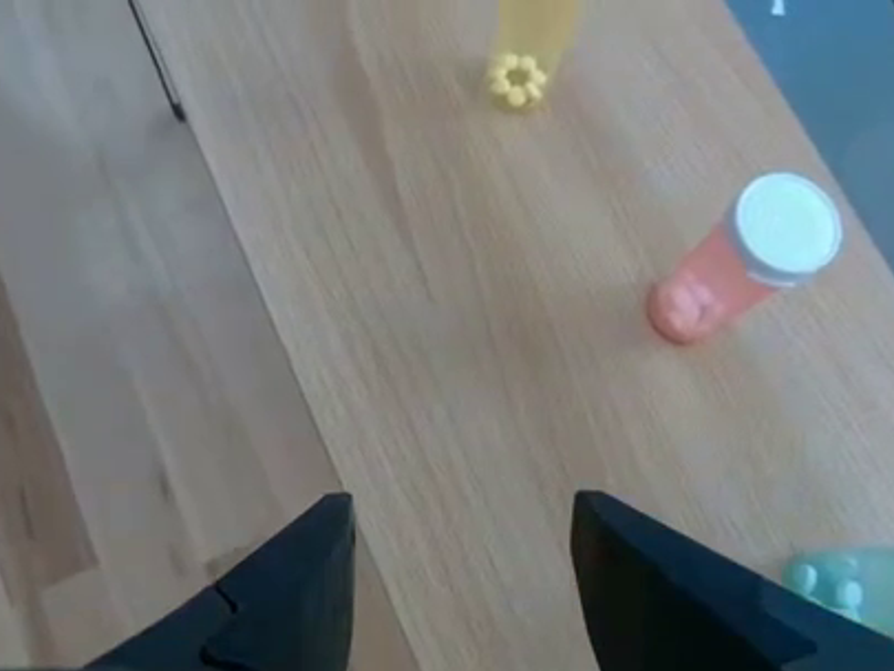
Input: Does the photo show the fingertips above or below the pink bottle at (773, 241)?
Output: The fingertips appear below the pink bottle at (773, 241) in the photo.
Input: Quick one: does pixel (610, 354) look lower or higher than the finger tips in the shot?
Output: Pixel (610, 354) is higher in the shot.
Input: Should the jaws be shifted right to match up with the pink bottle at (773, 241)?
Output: Yes.
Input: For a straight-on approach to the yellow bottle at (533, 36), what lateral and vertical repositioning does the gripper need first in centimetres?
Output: Adjust 2.7 cm to the right and 8.3 cm up.
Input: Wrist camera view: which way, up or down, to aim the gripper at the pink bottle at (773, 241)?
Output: Camera frame says up.
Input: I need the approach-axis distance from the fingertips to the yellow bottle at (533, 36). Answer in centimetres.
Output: Approximately 14.8 cm.
